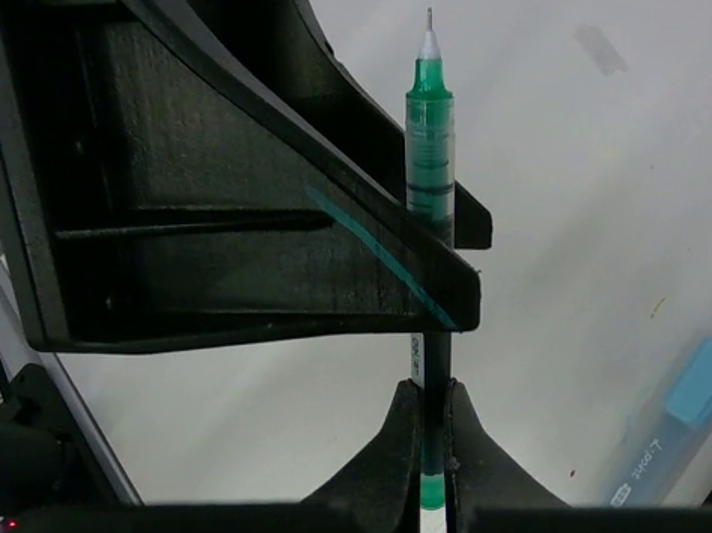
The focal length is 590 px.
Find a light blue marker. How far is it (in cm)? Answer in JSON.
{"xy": [708, 383], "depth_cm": 27.4}
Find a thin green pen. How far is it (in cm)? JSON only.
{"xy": [431, 134], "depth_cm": 11.2}
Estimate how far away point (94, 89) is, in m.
0.108
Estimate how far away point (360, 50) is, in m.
0.471
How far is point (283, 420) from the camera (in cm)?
37.7
